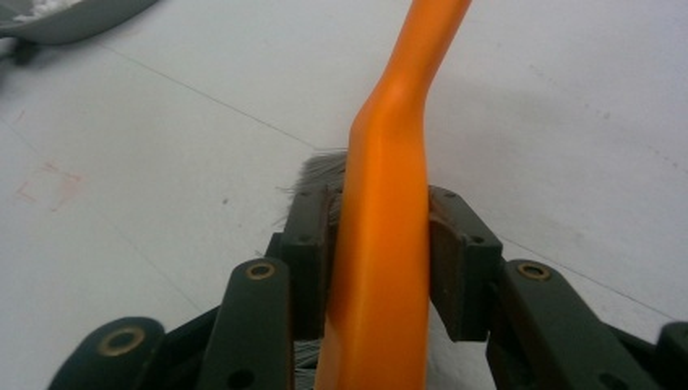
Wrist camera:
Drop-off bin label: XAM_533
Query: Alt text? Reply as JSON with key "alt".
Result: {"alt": "A black gripper holding an orange-handled brush over a marked white surface"}
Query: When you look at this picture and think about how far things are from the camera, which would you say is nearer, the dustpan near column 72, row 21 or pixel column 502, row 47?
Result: pixel column 502, row 47
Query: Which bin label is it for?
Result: XAM_533
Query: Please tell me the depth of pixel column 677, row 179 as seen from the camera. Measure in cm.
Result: 13.3 cm
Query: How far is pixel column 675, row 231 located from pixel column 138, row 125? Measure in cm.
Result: 27.5 cm
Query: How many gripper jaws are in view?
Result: There are two gripper jaws.
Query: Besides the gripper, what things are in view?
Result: orange-handled brush, grey pan with white bits, white surface
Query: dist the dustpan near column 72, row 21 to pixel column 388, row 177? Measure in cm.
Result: 33.6 cm
